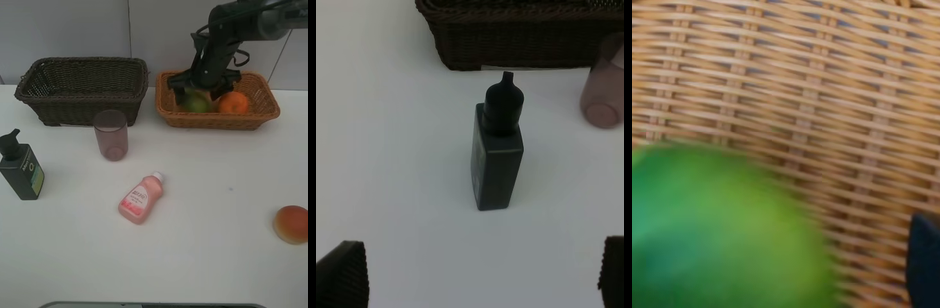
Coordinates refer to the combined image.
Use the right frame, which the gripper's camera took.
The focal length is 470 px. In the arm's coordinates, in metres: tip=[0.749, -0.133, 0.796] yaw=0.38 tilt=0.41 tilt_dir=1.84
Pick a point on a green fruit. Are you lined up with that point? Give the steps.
Green fruit: at (707, 232)
Where the gripper would land: (739, 244)
Offset right in the picture ≈ -0.008 m
Offset up in the picture ≈ 0.006 m
Picture right, in the arm's axes = (cos(yaw), sin(yaw)) = (cos(0.38), sin(0.38)) = (0.929, 0.371)
Picture up, in the arm's axes = (-sin(yaw), cos(yaw)) = (-0.371, 0.929)
Move = offset right · picture right + offset up · picture up = -0.008 · (0.929, 0.371) + 0.006 · (-0.371, 0.929) = (-0.010, 0.003) m
Goal = tip + move = (0.749, -0.133) + (-0.010, 0.003) = (0.739, -0.130) m
Distance to move = √((-0.010)² + 0.003²) = 0.010 m
Lined up (within 0.02 m)? 0.010 < 0.02, so yes
